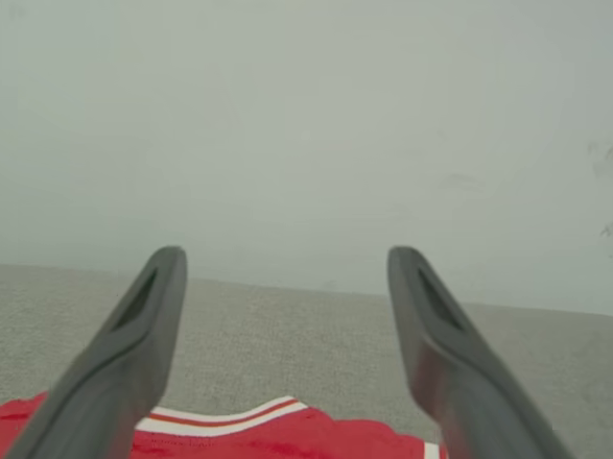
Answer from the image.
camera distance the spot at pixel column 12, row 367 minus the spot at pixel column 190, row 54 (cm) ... -26
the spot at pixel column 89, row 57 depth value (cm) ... 61
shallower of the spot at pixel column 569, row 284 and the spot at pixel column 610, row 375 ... spot at pixel column 610, row 375
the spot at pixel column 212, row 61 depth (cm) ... 60
